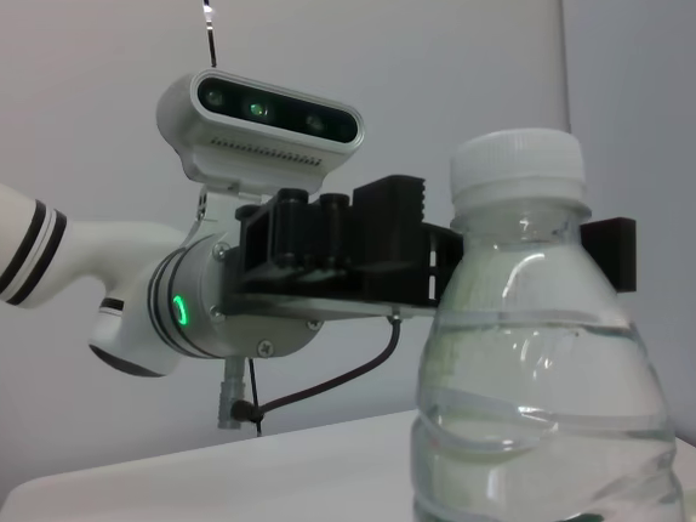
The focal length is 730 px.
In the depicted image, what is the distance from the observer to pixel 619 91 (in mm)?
711

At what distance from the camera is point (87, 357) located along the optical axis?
731 mm

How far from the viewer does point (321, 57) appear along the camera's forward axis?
29.33 inches

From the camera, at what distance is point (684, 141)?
62.8cm

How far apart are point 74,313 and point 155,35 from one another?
11.09 inches

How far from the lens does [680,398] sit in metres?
0.674

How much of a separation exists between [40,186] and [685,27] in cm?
59.2

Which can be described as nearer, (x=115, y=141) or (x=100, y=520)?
(x=100, y=520)

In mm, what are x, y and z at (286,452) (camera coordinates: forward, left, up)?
(711, 59, -185)

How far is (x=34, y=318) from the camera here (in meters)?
0.717

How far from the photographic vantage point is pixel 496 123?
2.561 ft

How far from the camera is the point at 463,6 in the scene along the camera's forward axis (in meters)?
0.771

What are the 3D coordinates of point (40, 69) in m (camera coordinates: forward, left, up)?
(0.698, 0.288, 0.179)

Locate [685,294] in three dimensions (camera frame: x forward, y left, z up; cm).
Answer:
(64.9, -29.7, -2.9)

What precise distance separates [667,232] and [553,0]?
0.290 metres

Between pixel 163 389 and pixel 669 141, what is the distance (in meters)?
0.536

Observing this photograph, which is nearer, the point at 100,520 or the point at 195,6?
the point at 100,520

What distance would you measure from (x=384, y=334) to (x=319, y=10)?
0.344 m

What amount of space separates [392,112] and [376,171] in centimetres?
6.3

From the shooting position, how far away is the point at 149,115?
0.721 metres

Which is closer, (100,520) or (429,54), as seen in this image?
(100,520)
